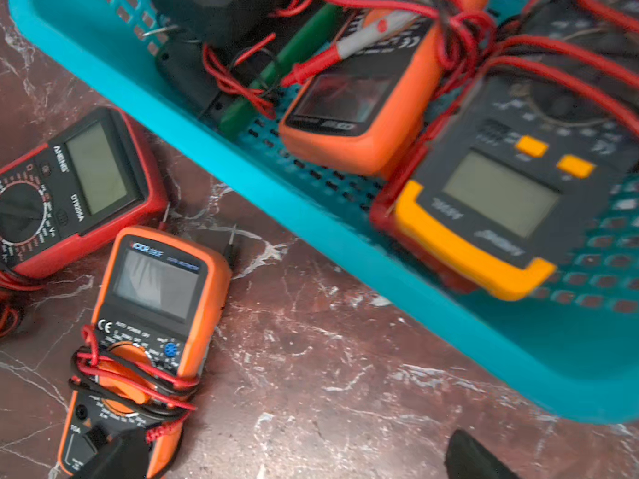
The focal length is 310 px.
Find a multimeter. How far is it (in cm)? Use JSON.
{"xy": [167, 277], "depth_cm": 20.8}
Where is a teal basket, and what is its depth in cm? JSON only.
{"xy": [600, 346], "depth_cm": 12.3}
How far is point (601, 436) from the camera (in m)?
0.199
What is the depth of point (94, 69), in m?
0.155
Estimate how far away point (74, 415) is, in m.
0.216
